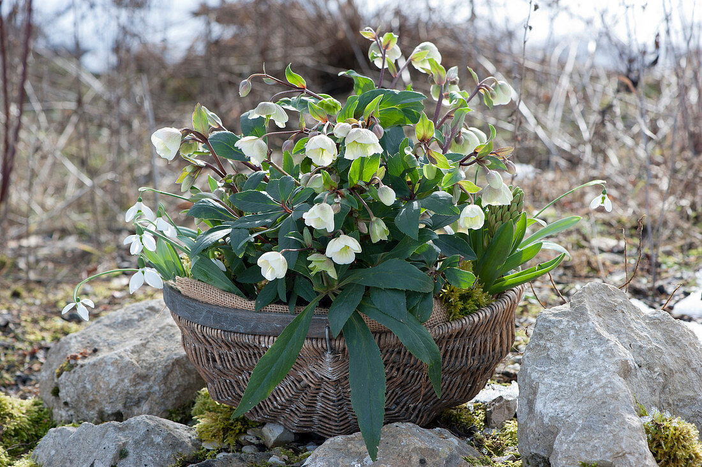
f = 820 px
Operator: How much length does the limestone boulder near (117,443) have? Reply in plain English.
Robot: At its longest, the limestone boulder near (117,443) measures roughly 0.195 metres.
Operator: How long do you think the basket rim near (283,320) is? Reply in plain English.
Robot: Based on the photo, the length of the basket rim near (283,320) is estimated at 0.394 metres.
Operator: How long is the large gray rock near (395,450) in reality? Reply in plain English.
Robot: Physically, the large gray rock near (395,450) is about 0.180 metres in length.
